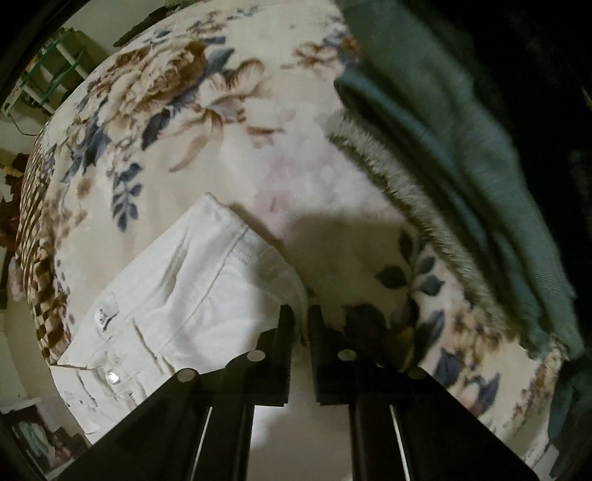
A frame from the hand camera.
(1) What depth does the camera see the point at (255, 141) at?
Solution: Around 228 mm.
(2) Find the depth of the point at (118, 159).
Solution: The point at (118, 159) sits about 227 mm away.
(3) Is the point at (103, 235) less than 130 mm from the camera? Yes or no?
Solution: No
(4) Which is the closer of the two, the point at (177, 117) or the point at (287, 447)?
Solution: Should be the point at (287, 447).
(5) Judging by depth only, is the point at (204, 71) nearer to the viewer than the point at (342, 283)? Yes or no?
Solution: No
